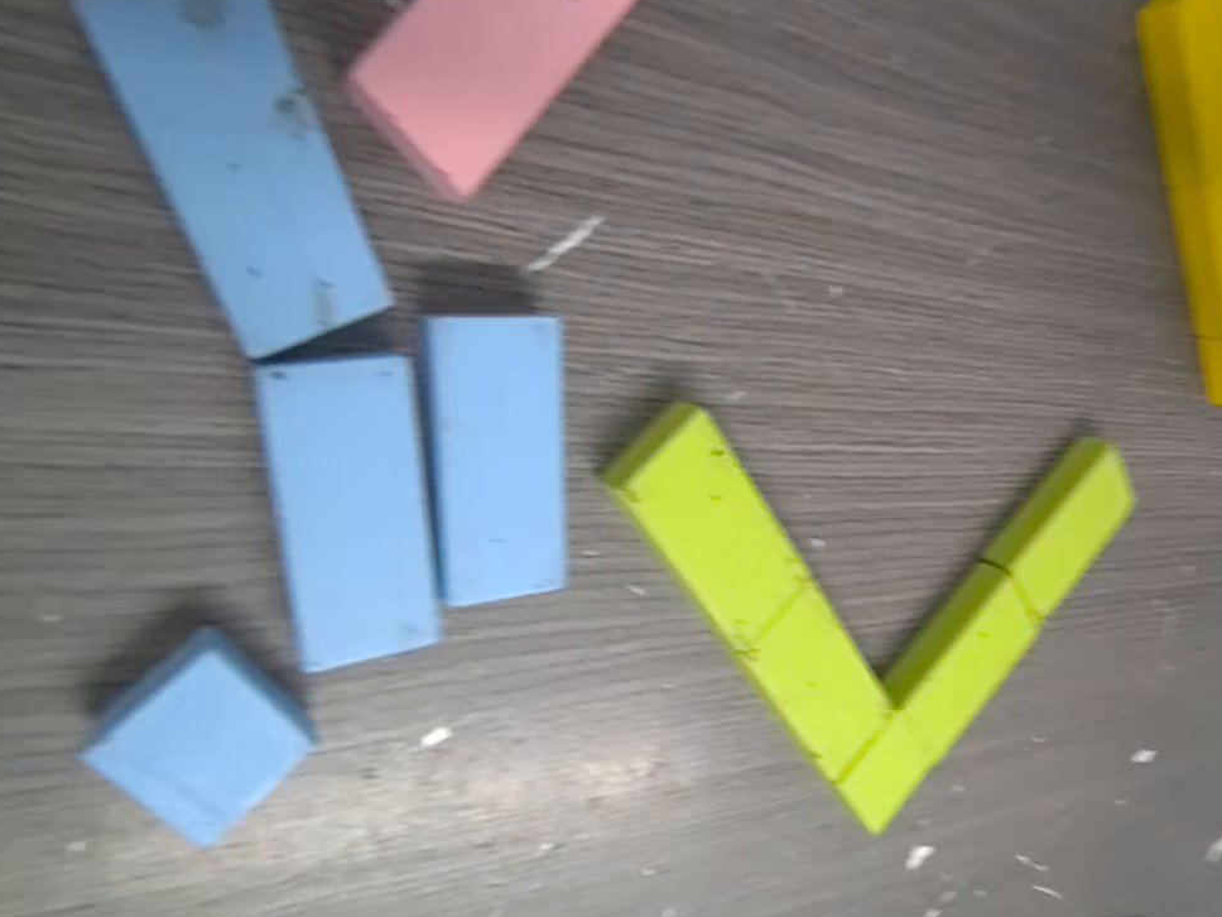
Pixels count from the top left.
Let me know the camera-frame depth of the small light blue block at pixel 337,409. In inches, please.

Roughly 6.8 in.

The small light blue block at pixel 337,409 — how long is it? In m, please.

I'd say 0.061 m.

